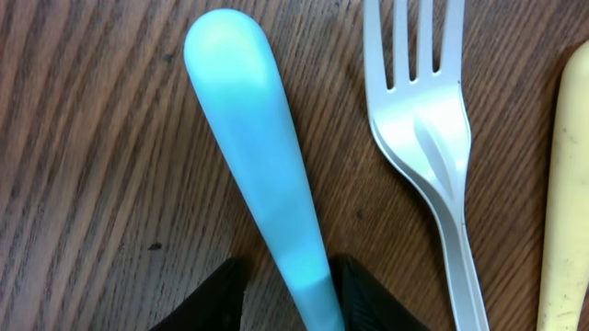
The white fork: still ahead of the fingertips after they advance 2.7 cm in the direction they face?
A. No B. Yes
A
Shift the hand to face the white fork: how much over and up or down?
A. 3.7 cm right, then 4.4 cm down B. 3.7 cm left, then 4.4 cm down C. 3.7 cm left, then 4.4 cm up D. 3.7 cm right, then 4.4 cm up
D
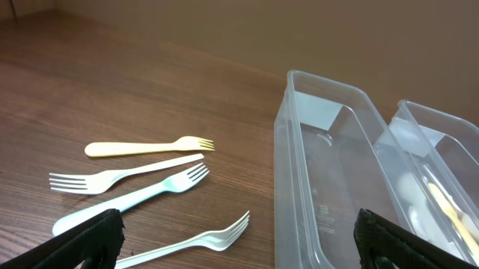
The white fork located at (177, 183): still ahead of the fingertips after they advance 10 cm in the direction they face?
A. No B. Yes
B
